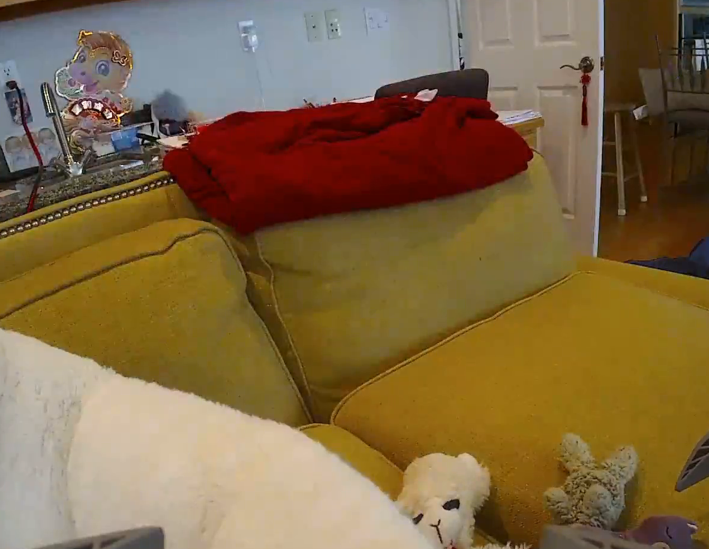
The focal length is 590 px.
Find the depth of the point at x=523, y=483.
0.531 m.
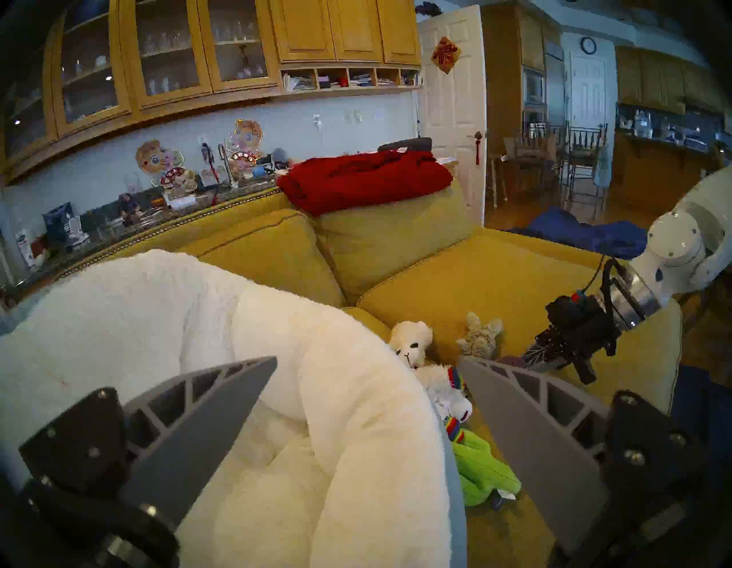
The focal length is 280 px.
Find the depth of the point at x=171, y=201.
1.259 m.
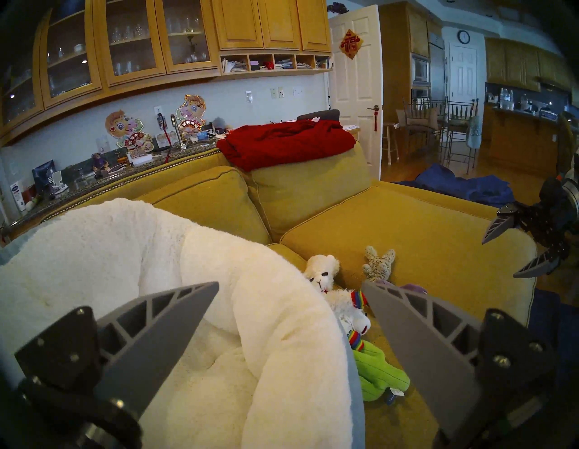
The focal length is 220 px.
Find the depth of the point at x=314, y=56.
2.076 m.
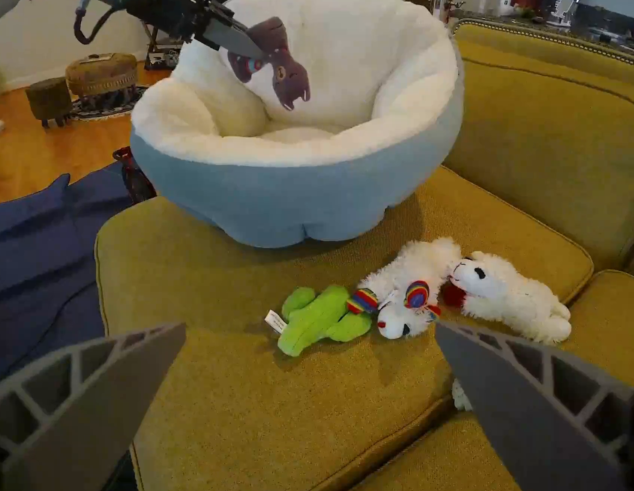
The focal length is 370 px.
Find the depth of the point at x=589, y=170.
0.565 m.
